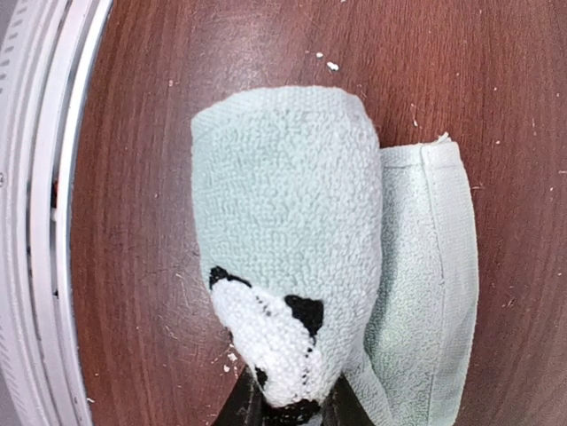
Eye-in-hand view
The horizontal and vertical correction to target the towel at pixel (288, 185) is zero centimetres to the left and six centimetres up.
